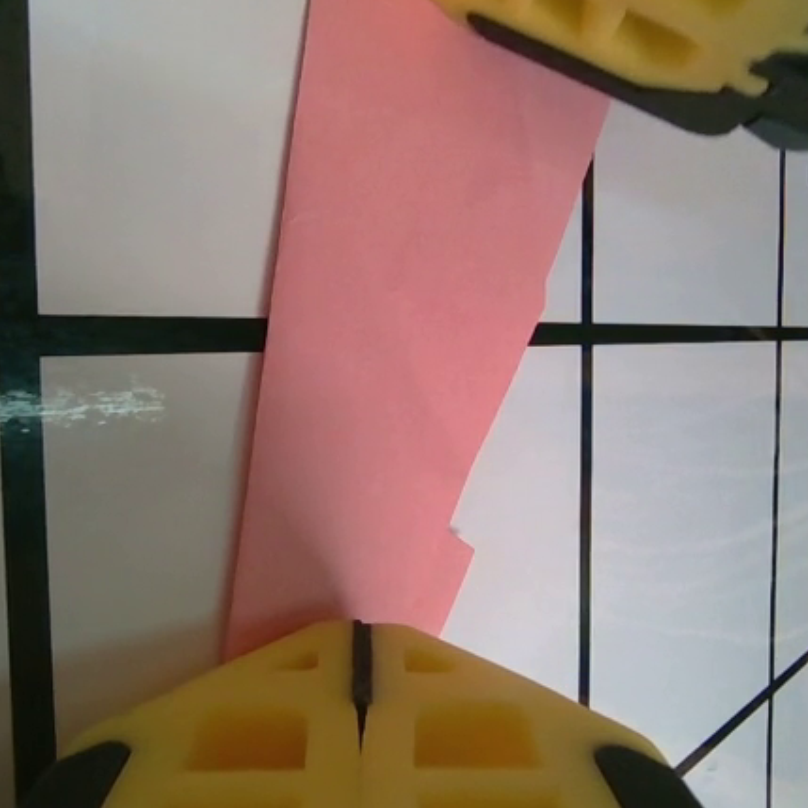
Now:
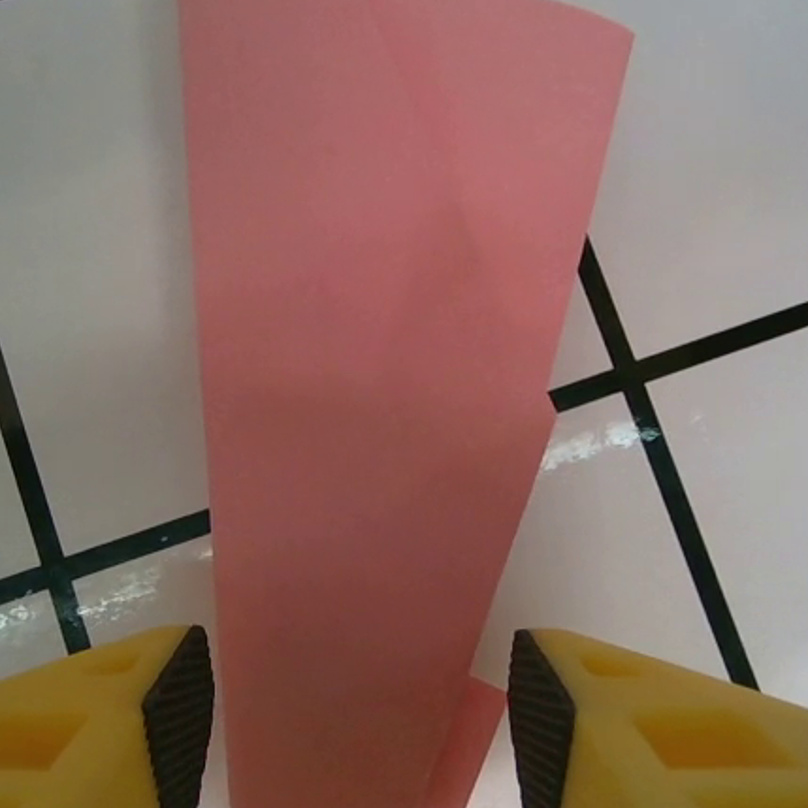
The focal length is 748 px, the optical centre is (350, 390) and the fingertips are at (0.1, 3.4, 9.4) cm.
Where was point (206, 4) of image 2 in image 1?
out of view
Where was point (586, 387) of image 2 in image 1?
[564, 329]
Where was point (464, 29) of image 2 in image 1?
out of view
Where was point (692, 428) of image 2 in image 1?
[613, 402]
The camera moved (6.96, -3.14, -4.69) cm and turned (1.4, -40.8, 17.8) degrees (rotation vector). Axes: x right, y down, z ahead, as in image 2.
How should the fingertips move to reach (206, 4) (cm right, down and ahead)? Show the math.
Match in image 1: out of view, so can't triangulate
Estimated depth ~ 12.8 cm
Right of the camera = (x - centre x) * depth / focal length = (206 - 350) * 12.8 / 748 = -2.5 cm
Down from the camera = (y - centre y) * depth / focal length = (4 - 390) * 12.8 / 748 = -6.6 cm
From the fingertips = (right, down, depth) - fingertips = (-2.5, -6.6, 12.8) - (0.1, 3.4, 9.4) = (-2.6, -10.0, 3.4) cm
Is that point where the fingertips would close? no
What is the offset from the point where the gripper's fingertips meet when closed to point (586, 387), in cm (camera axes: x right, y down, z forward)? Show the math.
Match in image 1: (564, 329)
Lens distortion: small
With the camera's turn undone = (564, 329) rotated by (-1.4, 40.8, -17.8) degrees = (1406, 79)
Parallax in x = 1406 - 586 = 820 px
Pixels from centre = 1406 - 350 = 1056 px
Depth = (focal length * move right - pixels from centre * move ahead) / parallax = (748 * 6.96 - 1056 * (-4.69)) / 820 = (5206.08 - (-4952.64)) / 820 = 10158.72 / 820 = 12.4 cm
Right of the camera = (x - centre x) * depth / focal length = (586 - 350) * 12.4 / 748 = 3.9 cm
Down from the camera = (y - centre y) * depth / focal length = (387 - 390) * 12.4 / 748 = 0.0 cm
From the fingertips = (right, down, depth) - fingertips = (3.9, 0.0, 12.4) - (0.1, 3.4, 9.4) = (3.8, -3.4, 3.0) cm
Is that point where the fingertips would close? no
